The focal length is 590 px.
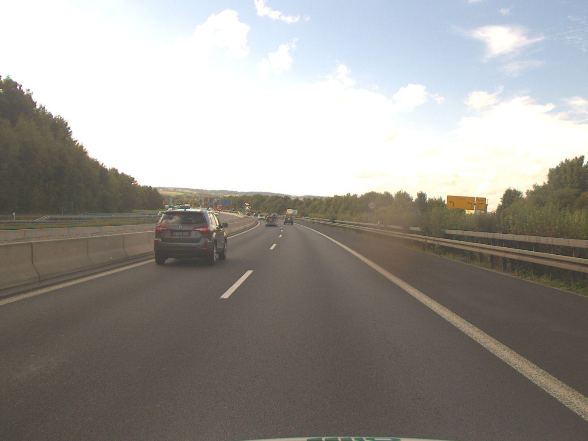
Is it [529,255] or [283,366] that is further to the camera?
[529,255]

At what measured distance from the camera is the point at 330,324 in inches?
340

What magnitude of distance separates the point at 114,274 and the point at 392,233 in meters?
29.4

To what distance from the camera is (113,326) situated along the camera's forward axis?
8.40 metres

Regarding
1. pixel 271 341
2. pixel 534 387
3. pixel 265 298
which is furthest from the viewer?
pixel 265 298

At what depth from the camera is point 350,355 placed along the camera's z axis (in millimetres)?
6710

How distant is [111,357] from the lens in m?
6.55

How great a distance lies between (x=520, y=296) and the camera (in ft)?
39.9

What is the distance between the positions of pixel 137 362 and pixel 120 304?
436cm

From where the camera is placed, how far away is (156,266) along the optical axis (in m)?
18.4

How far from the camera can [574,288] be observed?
14.3m

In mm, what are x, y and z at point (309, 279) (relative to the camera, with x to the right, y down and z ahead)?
(404, 1435, 15015)

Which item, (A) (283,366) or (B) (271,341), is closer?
(A) (283,366)

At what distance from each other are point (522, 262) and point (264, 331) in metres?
13.4

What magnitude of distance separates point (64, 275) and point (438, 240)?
18.7 metres

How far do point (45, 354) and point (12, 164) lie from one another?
8276cm

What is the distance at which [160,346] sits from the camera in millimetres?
7160

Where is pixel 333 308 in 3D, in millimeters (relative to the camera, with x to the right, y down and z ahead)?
(678, 1438, 10161)

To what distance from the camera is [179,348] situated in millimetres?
7092

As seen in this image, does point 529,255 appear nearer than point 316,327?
No

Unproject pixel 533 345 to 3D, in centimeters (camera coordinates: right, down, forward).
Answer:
(301, 150, 734)

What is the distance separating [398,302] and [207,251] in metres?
7.97

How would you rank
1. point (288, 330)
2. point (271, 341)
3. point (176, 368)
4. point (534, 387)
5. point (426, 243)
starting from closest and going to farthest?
point (534, 387), point (176, 368), point (271, 341), point (288, 330), point (426, 243)
